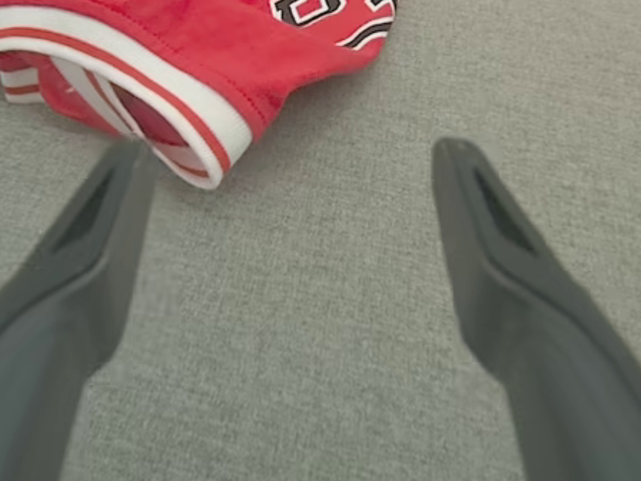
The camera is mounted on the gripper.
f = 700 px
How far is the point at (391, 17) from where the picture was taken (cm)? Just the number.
28.3

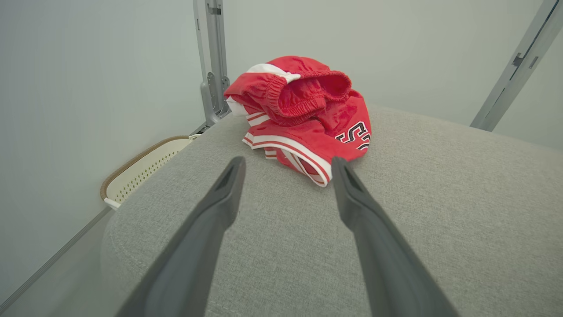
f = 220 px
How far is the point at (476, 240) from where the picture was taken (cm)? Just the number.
22.2

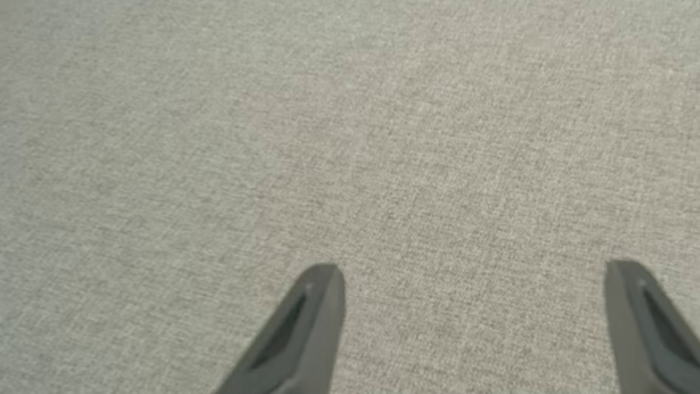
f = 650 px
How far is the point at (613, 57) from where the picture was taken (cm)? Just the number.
25.5

